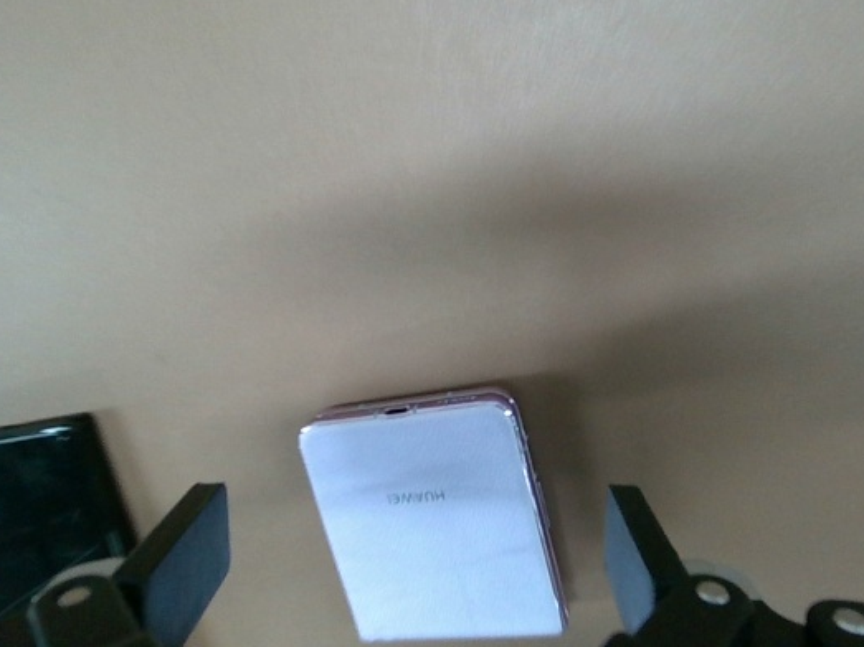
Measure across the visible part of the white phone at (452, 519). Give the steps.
True span ≈ 7.4 cm
Edges: (331, 544), (542, 501)
Span in the image = √((542 - 331)² + (544 - 501)²) = 215 px
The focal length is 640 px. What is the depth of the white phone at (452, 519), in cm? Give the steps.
Depth = focal length × true span / span in the image = 640 × 7.4 / 215 = 22.0 cm
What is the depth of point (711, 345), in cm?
19.5
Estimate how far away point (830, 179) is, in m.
0.179
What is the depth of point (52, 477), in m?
0.244
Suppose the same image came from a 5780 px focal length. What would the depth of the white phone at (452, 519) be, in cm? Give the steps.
Depth = focal length × true span / span in the image = 5780 × 7.4 / 215 = 198.9 cm
